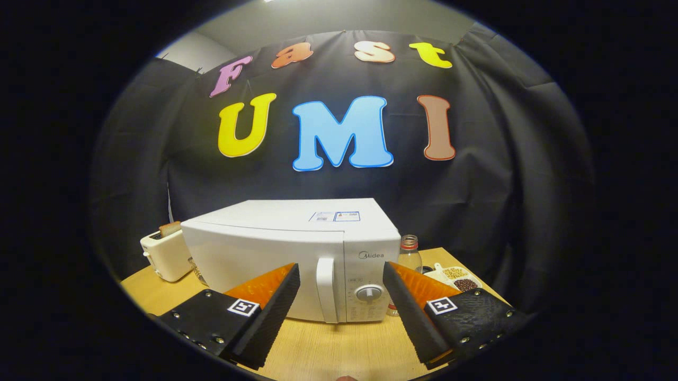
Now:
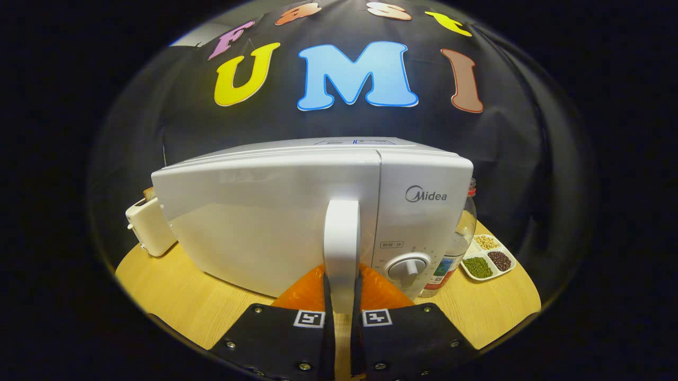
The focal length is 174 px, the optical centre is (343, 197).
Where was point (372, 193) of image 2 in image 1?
[339, 255]
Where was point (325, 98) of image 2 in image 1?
[316, 160]
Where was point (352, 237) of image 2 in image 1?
[330, 278]
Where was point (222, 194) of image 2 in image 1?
[253, 250]
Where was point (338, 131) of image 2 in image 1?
[327, 188]
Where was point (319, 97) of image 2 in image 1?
[310, 159]
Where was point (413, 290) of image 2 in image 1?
[379, 308]
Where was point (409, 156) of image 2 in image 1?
[358, 235]
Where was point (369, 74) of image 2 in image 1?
[353, 136]
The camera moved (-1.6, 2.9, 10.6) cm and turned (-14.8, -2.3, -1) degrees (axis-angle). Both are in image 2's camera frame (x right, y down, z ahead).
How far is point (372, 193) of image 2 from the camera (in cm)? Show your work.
In image 1: (339, 255)
Lens distortion: too large to triangulate
Estimated depth ≈ 11.0 cm
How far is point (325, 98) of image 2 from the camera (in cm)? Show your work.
In image 1: (316, 160)
Lens distortion: too large to triangulate
Estimated depth ≈ 43.0 cm
